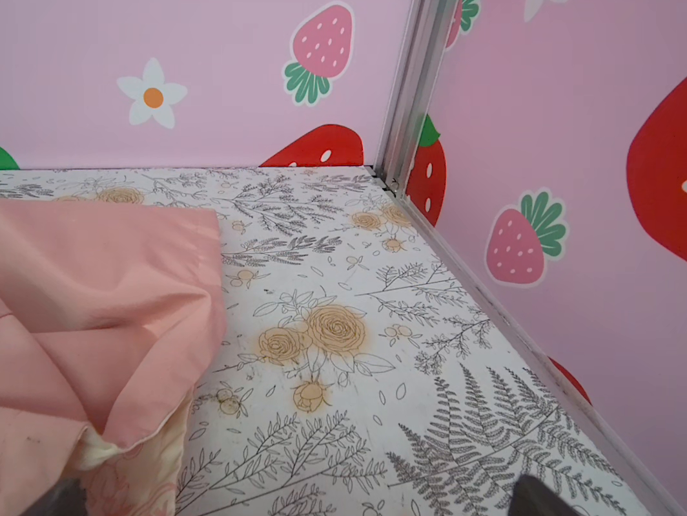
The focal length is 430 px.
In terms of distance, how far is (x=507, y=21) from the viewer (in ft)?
1.259

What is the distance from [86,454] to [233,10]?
14.97 inches

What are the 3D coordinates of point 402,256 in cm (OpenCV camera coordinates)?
(4.7, -0.1, 37.0)

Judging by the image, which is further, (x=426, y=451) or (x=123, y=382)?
(x=426, y=451)

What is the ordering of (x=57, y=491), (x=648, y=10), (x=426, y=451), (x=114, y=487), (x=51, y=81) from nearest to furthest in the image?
1. (x=57, y=491)
2. (x=114, y=487)
3. (x=426, y=451)
4. (x=648, y=10)
5. (x=51, y=81)

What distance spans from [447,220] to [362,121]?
0.478ft

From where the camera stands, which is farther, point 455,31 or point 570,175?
point 455,31

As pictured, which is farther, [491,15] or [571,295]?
[491,15]

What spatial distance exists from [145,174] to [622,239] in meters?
0.385

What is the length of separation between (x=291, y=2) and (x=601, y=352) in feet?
1.250

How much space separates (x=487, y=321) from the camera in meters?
0.327

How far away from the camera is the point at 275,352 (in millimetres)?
264

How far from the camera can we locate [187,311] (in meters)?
0.215

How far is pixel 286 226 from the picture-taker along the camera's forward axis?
37.2cm

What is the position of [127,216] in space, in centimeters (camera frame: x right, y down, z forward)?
(-13.4, -2.4, 25.6)

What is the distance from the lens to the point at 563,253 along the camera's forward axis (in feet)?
1.144

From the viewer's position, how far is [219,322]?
0.697 feet

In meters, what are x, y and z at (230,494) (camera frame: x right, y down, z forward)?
(-0.053, 0.102, 0.194)

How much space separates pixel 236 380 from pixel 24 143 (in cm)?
33.1

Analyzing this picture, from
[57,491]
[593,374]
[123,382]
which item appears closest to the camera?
[57,491]

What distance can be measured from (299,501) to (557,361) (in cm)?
24.7

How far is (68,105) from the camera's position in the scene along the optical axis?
38.6cm

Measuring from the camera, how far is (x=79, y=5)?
0.350 m
